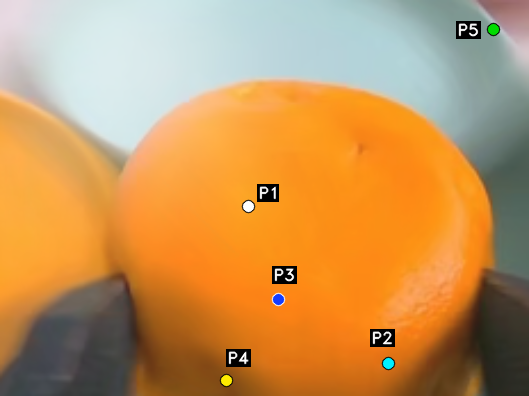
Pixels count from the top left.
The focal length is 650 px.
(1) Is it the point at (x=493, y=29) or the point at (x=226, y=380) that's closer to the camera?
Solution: the point at (x=226, y=380)
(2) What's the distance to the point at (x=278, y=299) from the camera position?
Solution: approx. 8.7 centimeters
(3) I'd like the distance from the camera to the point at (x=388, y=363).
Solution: approx. 8.8 centimeters
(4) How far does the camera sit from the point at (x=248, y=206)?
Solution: approx. 9.5 centimeters
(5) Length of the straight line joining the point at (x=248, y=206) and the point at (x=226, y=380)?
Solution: approx. 2.5 centimeters
